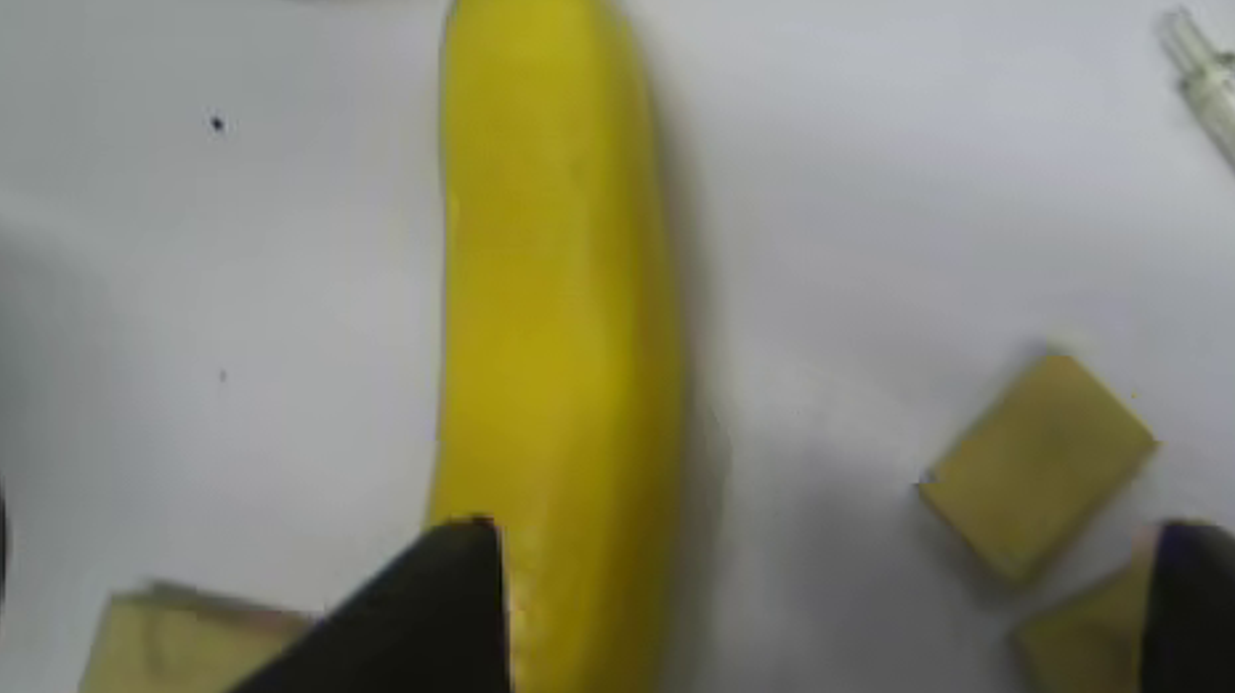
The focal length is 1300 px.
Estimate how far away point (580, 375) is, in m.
0.180
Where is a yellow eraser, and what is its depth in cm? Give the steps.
Position in the image: (1053, 447)
Opposite edges: (965, 537), (1108, 394)
Size in pixels = √((1108 - 965)² + (537 - 394)²) = 202 px
Physical size ≈ 3.1 cm
Distance from the camera = focal length · physical size / size in pixels = 1300 · 3.1 / 202 = 20.0 cm
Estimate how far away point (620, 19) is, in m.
0.211
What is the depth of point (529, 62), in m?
0.192
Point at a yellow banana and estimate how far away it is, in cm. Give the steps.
Position in the image: (564, 373)
Opposite edges: (442, 430), (681, 437)
Size in pixels = √((681 - 442)² + (437 - 430)²) = 239 px
Physical size ≈ 3.4 cm
Distance from the camera = focal length · physical size / size in pixels = 1300 · 3.4 / 239 = 18.5 cm
